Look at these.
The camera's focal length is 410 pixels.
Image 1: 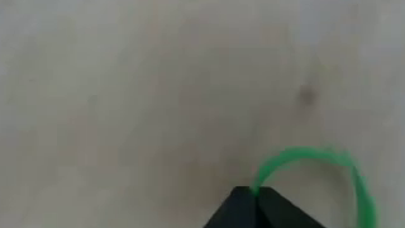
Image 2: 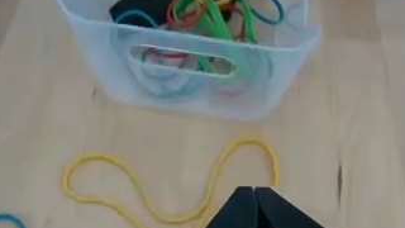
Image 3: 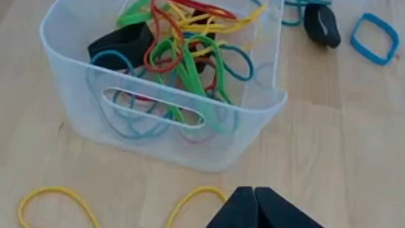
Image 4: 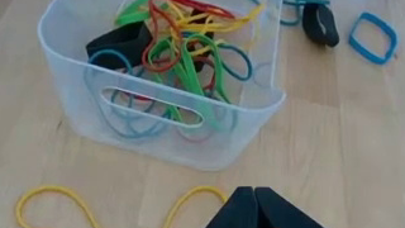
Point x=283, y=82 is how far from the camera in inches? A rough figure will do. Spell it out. Fourteen inches.
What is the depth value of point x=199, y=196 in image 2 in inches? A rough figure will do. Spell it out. Ten inches.
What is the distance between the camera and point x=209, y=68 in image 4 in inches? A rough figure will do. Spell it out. Thirteen inches.
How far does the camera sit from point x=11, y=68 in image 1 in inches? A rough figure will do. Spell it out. Four inches.
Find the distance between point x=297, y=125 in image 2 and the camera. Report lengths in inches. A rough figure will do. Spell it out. Eleven inches.
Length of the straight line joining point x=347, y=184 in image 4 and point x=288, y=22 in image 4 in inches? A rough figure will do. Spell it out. Seven inches.
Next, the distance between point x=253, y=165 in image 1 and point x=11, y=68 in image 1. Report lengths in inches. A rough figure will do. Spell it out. Three inches.
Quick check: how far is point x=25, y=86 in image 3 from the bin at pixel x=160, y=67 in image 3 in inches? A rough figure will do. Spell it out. Four inches.
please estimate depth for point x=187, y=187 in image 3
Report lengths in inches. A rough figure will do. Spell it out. Eleven inches.
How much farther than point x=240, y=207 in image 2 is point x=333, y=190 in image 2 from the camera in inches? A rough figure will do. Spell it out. Six inches.
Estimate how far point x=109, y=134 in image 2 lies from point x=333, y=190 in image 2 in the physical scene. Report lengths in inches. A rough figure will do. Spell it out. Six inches.
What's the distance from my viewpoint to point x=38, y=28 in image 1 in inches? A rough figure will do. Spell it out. Four inches.
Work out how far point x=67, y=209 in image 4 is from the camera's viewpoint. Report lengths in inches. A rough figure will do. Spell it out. Ten inches.
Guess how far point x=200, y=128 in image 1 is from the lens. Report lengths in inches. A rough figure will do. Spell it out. Four inches.
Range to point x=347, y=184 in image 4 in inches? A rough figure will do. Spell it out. Twelve inches.
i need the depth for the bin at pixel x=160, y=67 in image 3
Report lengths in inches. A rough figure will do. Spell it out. Twelve inches.
